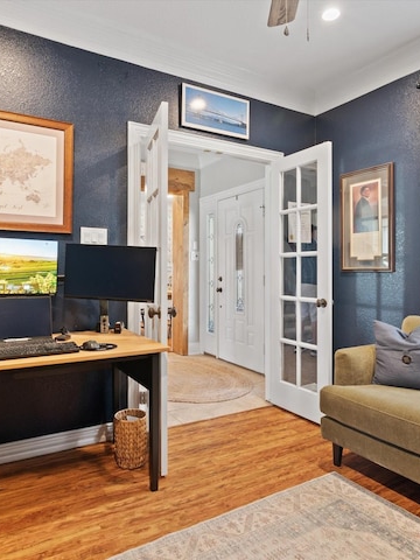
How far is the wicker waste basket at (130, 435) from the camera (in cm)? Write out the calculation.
Edge pixels: (131, 408), (131, 470)
Real size ≈ 36.1 cm
Size in the image = 470 − 408 = 62 px
Focal length ≈ 390 px
Distance from the camera = focal length × real size / size in the image = 390 × 36.1 / 62 = 227.1 cm
